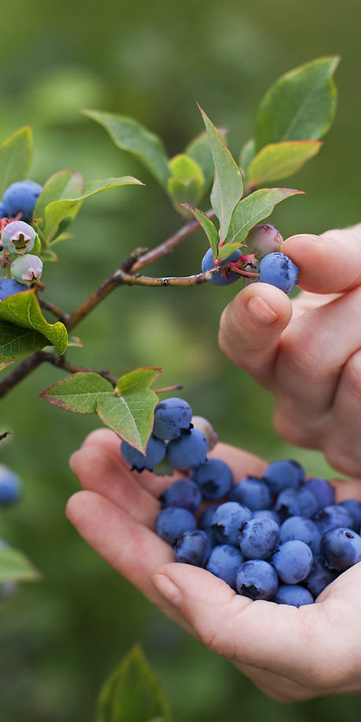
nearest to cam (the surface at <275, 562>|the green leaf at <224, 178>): The green leaf at <224, 178>
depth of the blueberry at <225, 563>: 349 mm
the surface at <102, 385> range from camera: 312 mm
